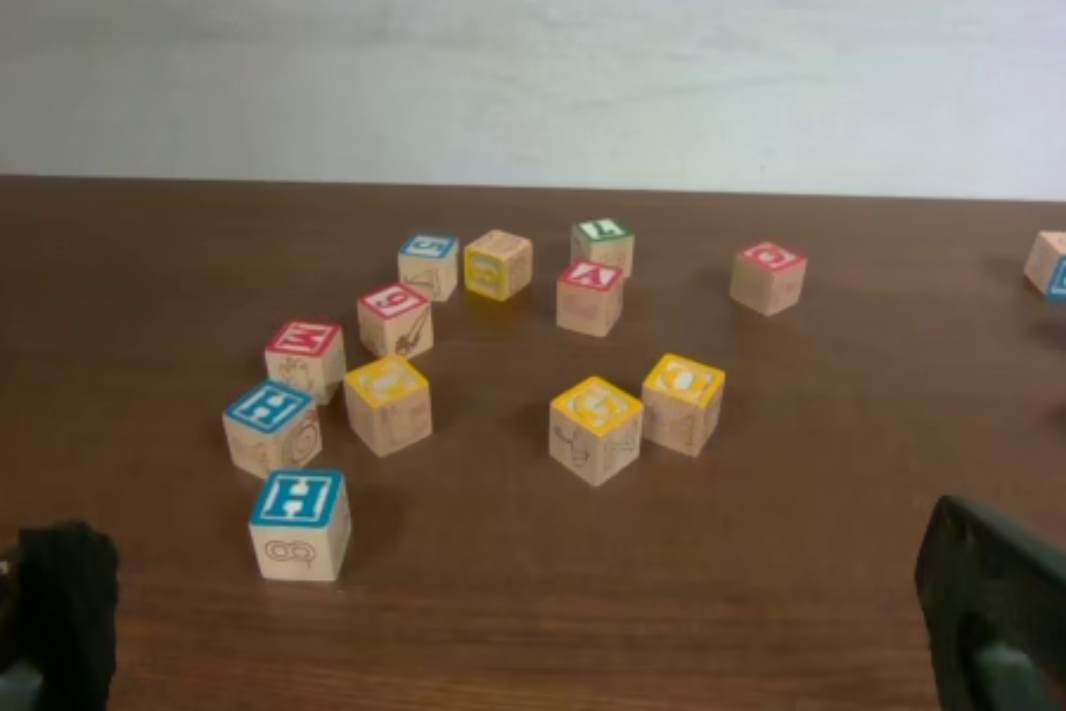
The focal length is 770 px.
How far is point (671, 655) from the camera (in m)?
0.269
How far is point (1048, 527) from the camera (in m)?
0.316
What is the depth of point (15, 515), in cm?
33.2
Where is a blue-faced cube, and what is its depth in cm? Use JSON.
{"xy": [299, 517], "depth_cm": 28.3}
